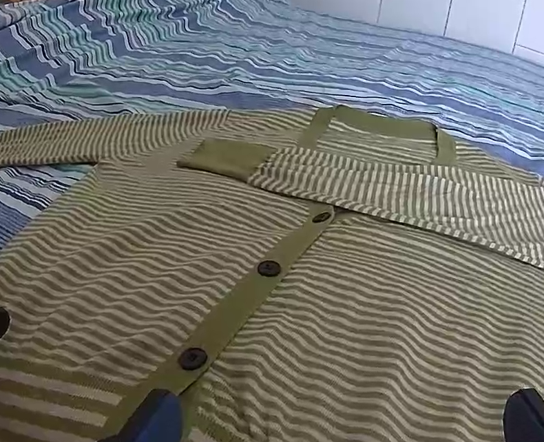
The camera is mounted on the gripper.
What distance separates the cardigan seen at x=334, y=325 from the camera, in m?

0.238

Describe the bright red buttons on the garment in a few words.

The buttons are dark, not red.

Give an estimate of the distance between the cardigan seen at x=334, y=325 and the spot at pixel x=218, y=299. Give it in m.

0.071

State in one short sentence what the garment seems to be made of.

It seems to be made of a knitted fabric.

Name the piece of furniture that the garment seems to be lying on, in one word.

Bed

